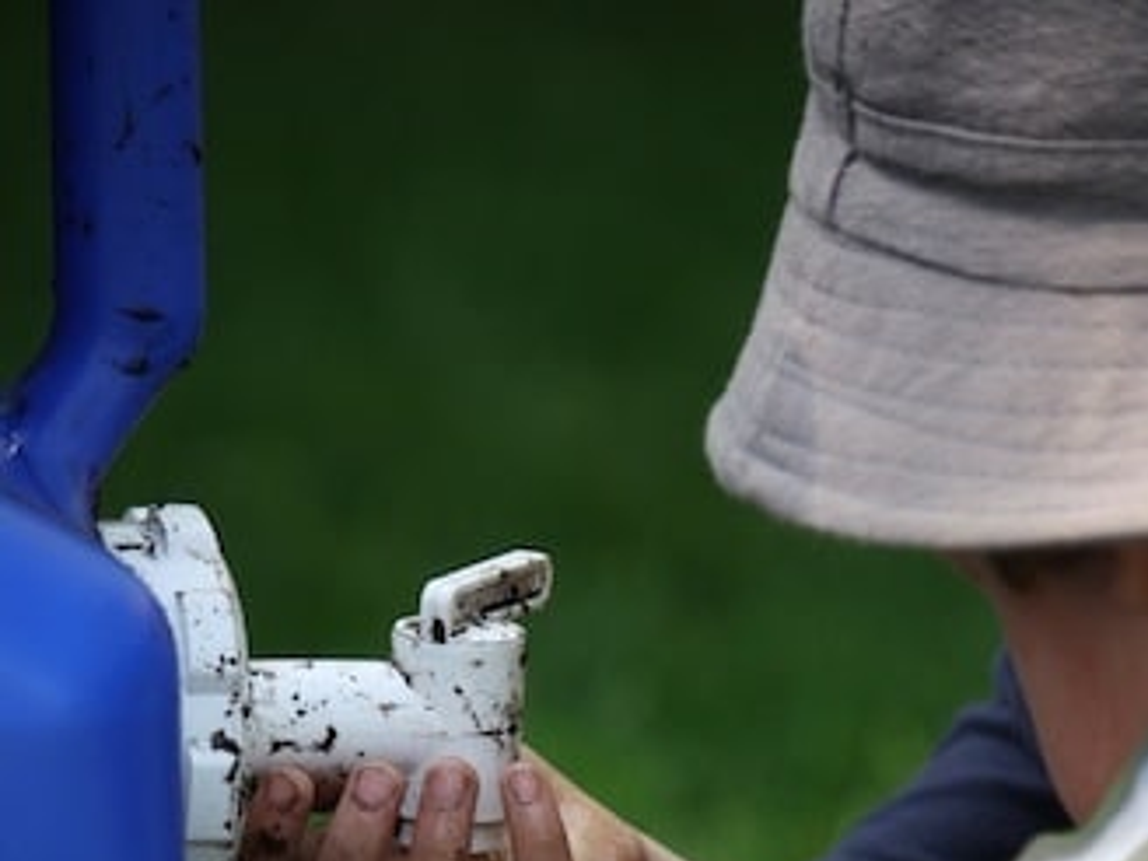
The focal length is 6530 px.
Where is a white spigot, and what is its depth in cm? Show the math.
Location: (330, 694)
Edge pixels: (183, 687), (523, 687)
Size in the image = 523 - 183 = 340 px
True size ≈ 9.8 cm
Distance = focal length × true size / size in the image = 6530 × 9.8 / 340 = 188.2 cm
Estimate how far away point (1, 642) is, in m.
1.596
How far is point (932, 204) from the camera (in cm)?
164.3
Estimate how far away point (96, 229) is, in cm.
180.8
